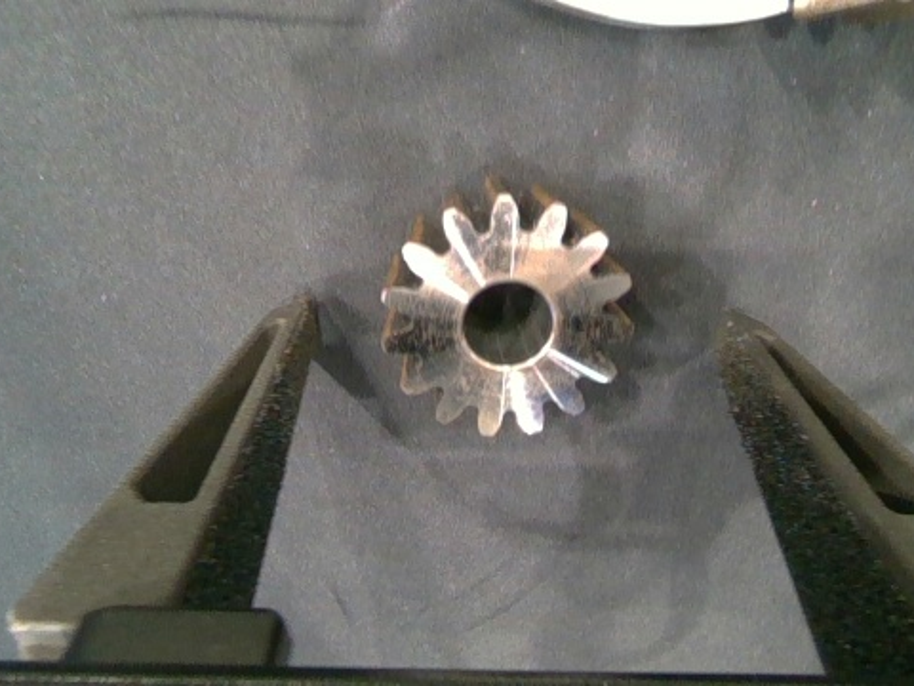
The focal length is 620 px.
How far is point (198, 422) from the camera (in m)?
0.088
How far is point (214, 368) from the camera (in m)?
0.133
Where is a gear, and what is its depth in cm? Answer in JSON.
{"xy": [507, 315], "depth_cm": 11.7}
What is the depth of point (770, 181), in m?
0.124
